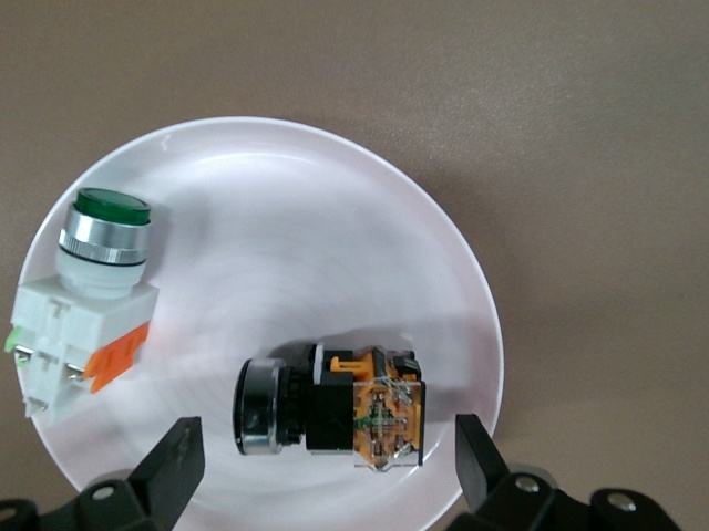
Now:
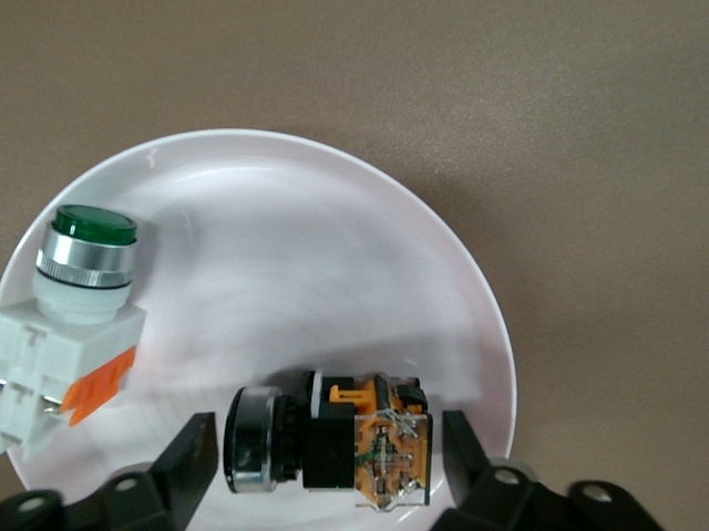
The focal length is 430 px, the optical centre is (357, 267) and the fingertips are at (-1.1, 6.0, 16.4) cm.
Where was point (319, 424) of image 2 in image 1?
[321, 391]
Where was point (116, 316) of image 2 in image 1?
[132, 293]
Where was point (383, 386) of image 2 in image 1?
[381, 358]
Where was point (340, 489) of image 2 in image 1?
[341, 451]
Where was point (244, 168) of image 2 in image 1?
[251, 154]
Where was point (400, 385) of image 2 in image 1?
[396, 357]
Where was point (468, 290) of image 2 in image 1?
[459, 269]
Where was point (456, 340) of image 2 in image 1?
[449, 316]
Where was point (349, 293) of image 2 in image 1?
[349, 272]
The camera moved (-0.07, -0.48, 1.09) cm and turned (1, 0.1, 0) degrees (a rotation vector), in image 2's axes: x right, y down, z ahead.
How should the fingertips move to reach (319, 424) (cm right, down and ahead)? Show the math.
Match in image 1: (321, 391)
Lens distortion: small
Corrected for the turn = (321, 391) rotated by (-1, -0.1, 0) degrees = (320, 399)
Parallax in y = 399 − 424 = -25 px
Pixels from centre = 399 − 267 = 132 px
Depth = (focal length × move down − pixels from centre × move ahead) / parallax = (430 × (-0.48) − 132 × 1.09) / (-25) = (-206.4 − 143.88) / (-25) = -350.28 / (-25) = 14.0 cm
Right of the camera = (x − centre x) × depth / focal length = (319 − 357) × 14.0 / 430 = -1.2 cm
Down from the camera = (y − centre y) × depth / focal length = (424 − 267) × 14.0 / 430 = 5.1 cm
From the fingertips = (right, down, depth) − fingertips = (-1.2, 5.1, 14.0) − (-1.1, 6.0, 16.4) = (-0.1, -0.9, -2.4) cm
Between the fingers? maybe
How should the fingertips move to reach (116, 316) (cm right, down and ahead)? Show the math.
Match in image 1: (132, 293)
Lens distortion: small
Corrected for the turn = (132, 293) rotated by (-1, -0.1, 0) degrees = (131, 301)
Parallax in x = 131 − 116 = 15 px
Pixels from centre = 131 − 357 = -226 px
Depth = (focal length × move right − pixels from centre × move ahead) / parallax = (430 × (-0.07) − (-226) × 1.09) / 15 = (-30.1 − (-246.34)) / 15 = 216.24 / 15 = 14.4 cm
Right of the camera = (x − centre x) × depth / focal length = (116 − 357) × 14.4 / 430 = -8.1 cm
Down from the camera = (y − centre y) × depth / focal length = (316 − 267) × 14.4 / 430 = 1.6 cm
From the fingertips = (right, down, depth) − fingertips = (-8.1, 1.6, 14.4) − (-1.1, 6.0, 16.4) = (-7.0, -4.4, -2.0) cm
Between the fingers? no
